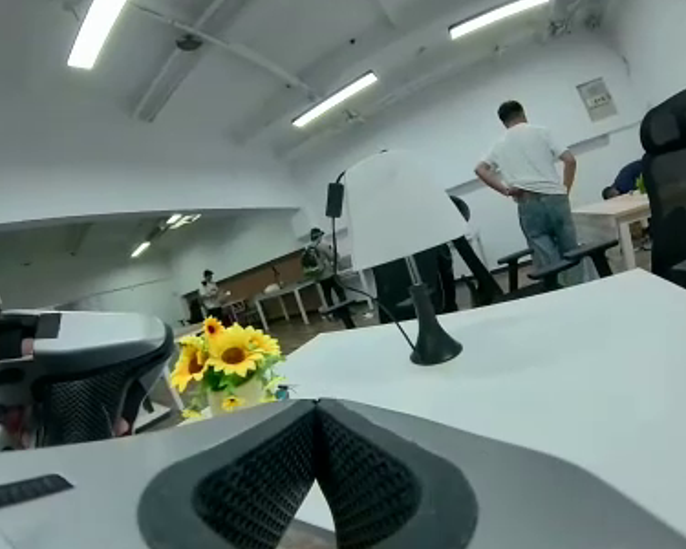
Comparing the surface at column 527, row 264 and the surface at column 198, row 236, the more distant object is the surface at column 198, row 236.
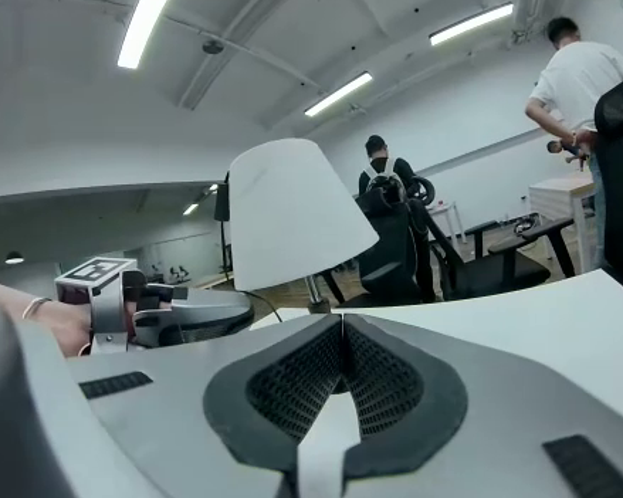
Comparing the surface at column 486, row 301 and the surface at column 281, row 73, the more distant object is the surface at column 281, row 73.
